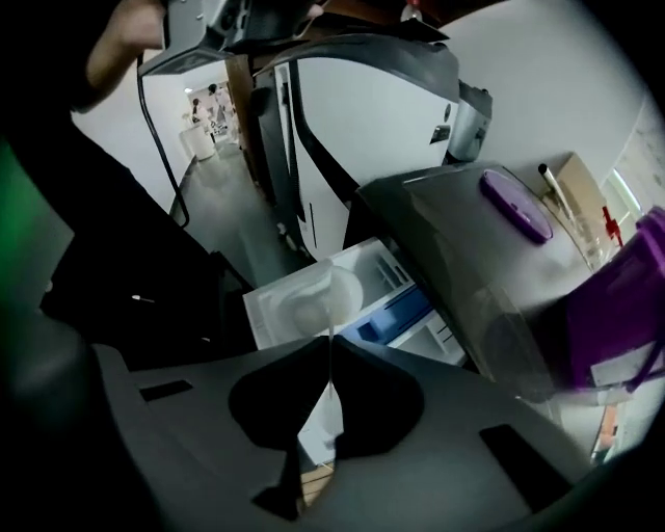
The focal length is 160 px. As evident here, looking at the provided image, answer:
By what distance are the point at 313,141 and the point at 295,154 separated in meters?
0.101

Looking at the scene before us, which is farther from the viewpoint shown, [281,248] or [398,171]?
[281,248]

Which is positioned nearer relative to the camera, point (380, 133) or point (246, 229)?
point (380, 133)

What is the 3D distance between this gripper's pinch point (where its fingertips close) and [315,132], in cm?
45.5

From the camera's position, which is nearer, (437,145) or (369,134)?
(369,134)

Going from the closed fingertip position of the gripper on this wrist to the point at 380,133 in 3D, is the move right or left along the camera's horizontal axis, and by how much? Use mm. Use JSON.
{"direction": "right", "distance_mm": 112}

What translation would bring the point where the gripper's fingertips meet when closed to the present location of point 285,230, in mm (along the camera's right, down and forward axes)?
(-335, -277, 957)

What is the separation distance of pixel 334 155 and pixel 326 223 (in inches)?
9.34

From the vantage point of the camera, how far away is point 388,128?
0.277m

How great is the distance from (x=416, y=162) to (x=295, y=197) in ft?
1.470

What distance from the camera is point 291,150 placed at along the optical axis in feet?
1.438

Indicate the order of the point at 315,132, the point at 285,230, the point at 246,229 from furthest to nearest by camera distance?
1. the point at 246,229
2. the point at 285,230
3. the point at 315,132

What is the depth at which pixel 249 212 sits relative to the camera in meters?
1.322

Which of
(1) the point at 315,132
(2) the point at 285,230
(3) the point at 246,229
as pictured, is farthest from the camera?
(3) the point at 246,229

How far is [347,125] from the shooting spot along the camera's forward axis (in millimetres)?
293

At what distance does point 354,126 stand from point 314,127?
0.366ft

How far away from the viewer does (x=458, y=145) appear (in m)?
0.588

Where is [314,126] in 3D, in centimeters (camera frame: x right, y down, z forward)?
(-5.0, -34.6, 32.6)

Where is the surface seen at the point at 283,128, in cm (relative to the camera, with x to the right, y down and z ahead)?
(-16.3, -42.7, 40.1)

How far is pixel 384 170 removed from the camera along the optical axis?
366mm

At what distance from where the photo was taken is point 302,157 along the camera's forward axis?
0.426 metres

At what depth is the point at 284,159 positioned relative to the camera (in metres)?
0.510

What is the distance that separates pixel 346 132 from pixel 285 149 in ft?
0.864

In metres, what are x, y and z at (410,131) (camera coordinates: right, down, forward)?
(0.177, -0.301, 0.280)

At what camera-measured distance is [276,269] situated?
1008mm

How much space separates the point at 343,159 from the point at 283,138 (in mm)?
256
